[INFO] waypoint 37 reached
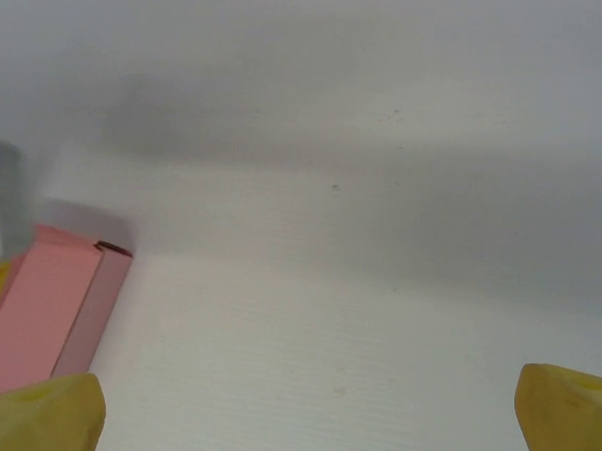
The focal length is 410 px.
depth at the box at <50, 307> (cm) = 30
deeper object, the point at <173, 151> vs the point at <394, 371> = point at <173, 151>
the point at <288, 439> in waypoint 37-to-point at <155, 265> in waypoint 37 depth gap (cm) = 6
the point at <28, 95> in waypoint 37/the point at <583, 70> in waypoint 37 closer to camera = point at <583, 70> in waypoint 37
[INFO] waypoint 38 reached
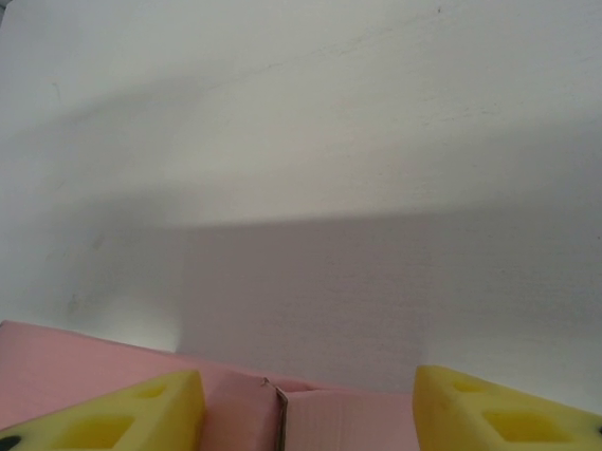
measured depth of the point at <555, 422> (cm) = 7
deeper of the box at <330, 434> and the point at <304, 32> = point at <304, 32>
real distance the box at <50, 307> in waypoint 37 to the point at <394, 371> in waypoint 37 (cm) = 25
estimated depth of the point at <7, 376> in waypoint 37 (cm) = 29
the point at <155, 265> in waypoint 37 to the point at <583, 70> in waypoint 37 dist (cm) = 33
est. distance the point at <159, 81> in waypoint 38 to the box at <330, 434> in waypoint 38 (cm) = 30
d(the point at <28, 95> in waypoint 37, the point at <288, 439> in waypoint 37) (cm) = 38
